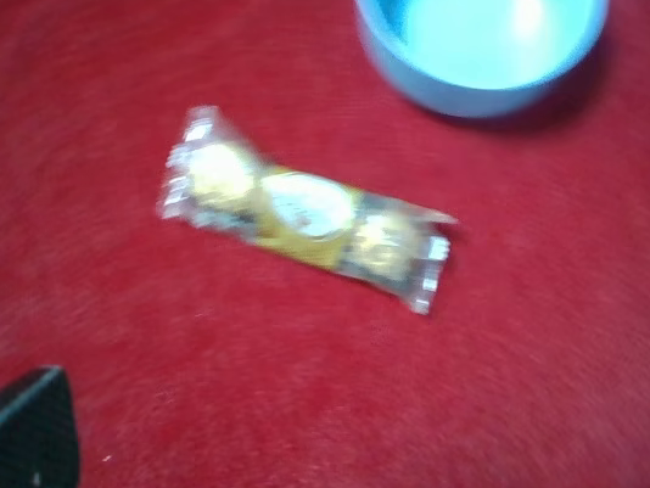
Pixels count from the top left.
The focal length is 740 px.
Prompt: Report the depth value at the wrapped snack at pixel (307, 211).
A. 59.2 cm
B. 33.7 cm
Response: B

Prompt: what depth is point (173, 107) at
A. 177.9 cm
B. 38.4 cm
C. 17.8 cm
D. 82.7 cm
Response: B

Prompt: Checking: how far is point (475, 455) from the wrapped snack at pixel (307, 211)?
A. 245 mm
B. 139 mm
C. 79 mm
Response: B

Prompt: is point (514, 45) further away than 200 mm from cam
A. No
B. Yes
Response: B

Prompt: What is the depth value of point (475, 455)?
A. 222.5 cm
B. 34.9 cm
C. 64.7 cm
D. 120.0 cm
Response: B

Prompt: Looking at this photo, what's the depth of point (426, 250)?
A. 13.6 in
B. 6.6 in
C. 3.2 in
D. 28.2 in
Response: A

